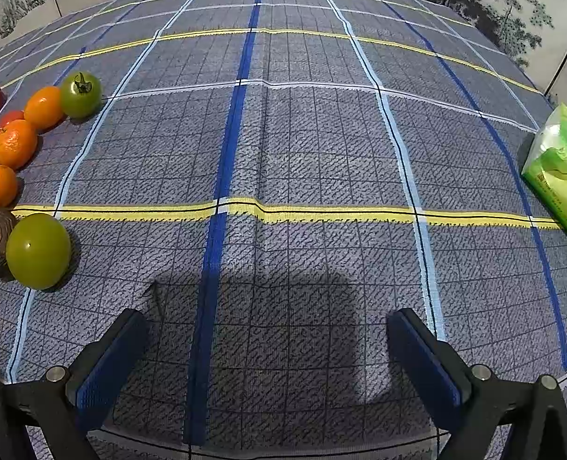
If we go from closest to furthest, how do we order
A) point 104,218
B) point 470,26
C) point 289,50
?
point 104,218 < point 289,50 < point 470,26

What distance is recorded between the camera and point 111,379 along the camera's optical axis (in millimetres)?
69

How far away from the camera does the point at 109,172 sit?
14.2 cm

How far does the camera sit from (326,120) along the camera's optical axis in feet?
0.545

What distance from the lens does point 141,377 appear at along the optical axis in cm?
9.4

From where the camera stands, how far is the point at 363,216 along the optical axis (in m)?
0.135

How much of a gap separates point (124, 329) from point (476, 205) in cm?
18.6

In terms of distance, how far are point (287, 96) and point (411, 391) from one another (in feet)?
0.601

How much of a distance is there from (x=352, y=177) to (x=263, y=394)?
0.113m

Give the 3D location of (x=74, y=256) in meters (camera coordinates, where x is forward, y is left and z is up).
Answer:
(0.117, 0.106, -0.014)

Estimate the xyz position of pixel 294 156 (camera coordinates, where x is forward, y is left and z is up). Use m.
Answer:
(0.151, -0.006, 0.039)

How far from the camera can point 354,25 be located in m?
0.261

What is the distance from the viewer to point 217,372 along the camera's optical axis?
9.8 cm

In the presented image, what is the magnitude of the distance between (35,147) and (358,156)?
0.227 metres

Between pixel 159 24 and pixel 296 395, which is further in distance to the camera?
pixel 159 24

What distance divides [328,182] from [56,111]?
0.212 meters

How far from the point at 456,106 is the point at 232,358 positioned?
9.60 inches

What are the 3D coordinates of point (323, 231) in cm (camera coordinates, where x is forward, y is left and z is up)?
(13.0, -1.8, -0.1)

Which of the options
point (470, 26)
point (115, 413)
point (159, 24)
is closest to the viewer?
point (115, 413)

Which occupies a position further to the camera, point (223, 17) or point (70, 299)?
point (223, 17)

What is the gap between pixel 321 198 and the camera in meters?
0.139

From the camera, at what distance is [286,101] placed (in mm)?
175
